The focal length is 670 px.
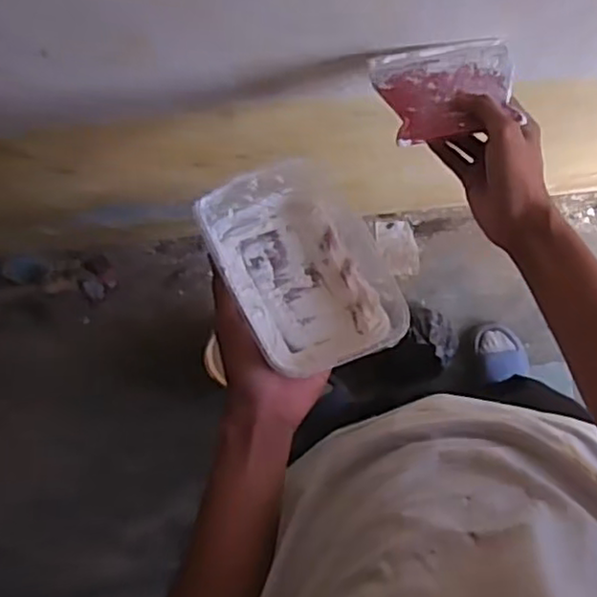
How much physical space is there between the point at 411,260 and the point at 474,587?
3.818 ft

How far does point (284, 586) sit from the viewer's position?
0.430 meters

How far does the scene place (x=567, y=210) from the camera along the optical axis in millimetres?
1388

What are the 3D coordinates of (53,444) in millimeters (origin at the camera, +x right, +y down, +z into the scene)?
(-497, 304, 1543)

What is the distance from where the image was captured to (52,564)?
59.58 inches

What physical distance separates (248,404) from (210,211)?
15.7 cm

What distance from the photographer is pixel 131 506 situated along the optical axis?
5.049ft

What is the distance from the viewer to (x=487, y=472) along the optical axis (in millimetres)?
427

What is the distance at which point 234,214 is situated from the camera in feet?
1.910

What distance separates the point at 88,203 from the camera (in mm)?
1089

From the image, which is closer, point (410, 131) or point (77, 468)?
point (410, 131)

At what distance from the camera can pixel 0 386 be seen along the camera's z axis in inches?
61.29

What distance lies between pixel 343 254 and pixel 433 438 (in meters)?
0.180

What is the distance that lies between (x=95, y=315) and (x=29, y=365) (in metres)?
0.170

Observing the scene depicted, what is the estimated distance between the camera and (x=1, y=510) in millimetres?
1542

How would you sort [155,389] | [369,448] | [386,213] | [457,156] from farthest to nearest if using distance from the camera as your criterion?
[155,389] → [386,213] → [457,156] → [369,448]

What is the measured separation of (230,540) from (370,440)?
118mm

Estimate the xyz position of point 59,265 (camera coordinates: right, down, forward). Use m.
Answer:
(-0.482, -0.071, 1.527)

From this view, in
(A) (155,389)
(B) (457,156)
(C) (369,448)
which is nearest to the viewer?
(C) (369,448)

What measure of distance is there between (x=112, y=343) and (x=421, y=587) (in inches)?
51.36

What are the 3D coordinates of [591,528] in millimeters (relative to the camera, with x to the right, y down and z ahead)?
(171, 134, 371)

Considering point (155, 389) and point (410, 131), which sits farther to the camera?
point (155, 389)
